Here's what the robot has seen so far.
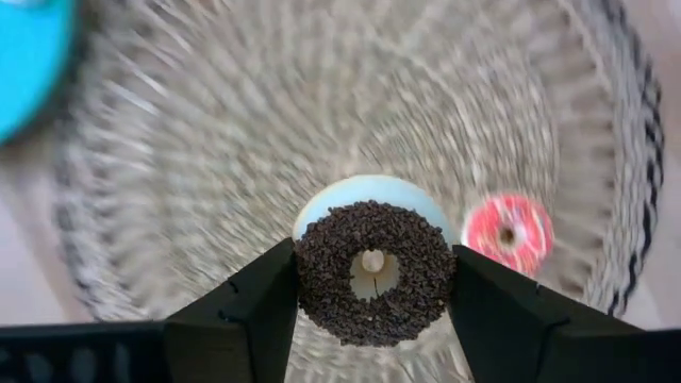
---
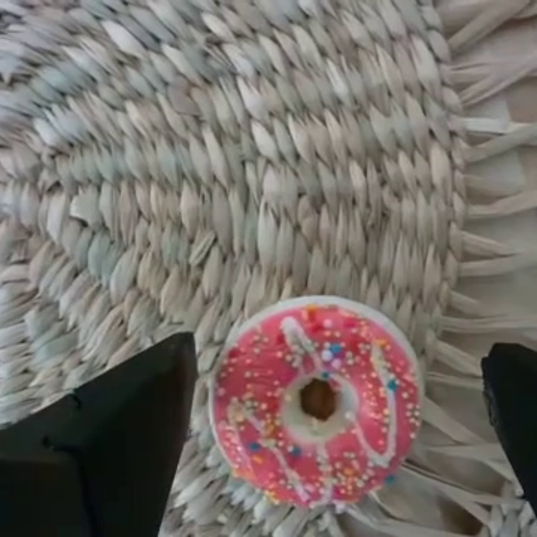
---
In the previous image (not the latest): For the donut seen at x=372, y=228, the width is 4.2 centimeters.
